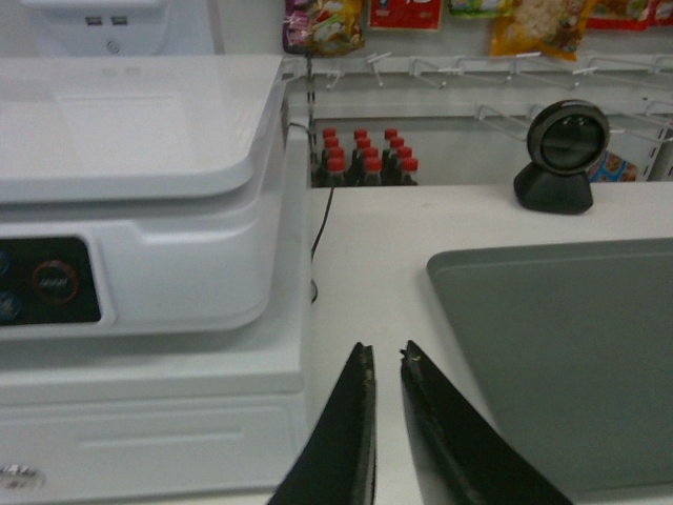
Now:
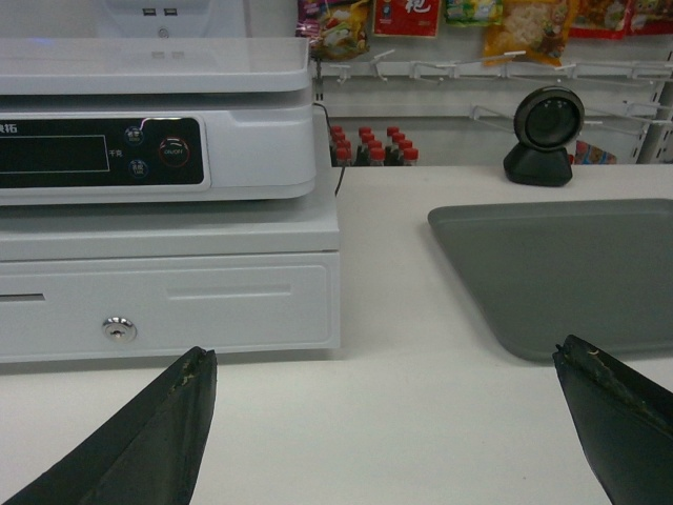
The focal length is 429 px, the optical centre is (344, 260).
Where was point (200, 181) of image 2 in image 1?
[97, 318]
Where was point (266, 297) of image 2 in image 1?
[208, 442]
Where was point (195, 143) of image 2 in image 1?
[84, 269]
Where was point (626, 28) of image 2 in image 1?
[650, 18]
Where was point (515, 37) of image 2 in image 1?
[526, 29]
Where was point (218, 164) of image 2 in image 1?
[123, 294]
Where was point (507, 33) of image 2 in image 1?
[517, 24]
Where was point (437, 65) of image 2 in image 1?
[440, 63]
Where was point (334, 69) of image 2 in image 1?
[326, 67]
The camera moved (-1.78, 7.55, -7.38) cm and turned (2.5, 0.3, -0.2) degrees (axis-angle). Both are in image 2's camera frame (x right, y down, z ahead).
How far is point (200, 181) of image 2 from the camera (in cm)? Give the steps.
Same point in image 1: (97, 318)
Lens distortion: small
With the camera's turn undone = (97, 318) rotated by (-2.5, -0.3, 0.2) degrees = (92, 337)
Shift in y = 337 - 181 = 156 px
Pixels from centre = 337 - 260 = 77 px
Depth = (focal length * move down - pixels from centre * move ahead) / shift = (429 * 7.55 - 77 * (-7.38)) / 156 = (3238.95 - (-568.26)) / 156 = 3807.21 / 156 = 24.4 cm
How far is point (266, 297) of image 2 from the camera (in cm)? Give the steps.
Same point in image 1: (208, 442)
Lens distortion: small
With the camera's turn undone = (208, 442) rotated by (-2.5, -0.3, 0.2) degrees = (202, 464)
Shift in y = 464 - 297 = 167 px
Pixels from centre = 464 - 260 = 204 px
Depth = (focal length * move down - pixels from centre * move ahead) / shift = (429 * 7.55 - 204 * (-7.38)) / 167 = (3238.95 - (-1505.52)) / 167 = 4744.47 / 167 = 28.4 cm
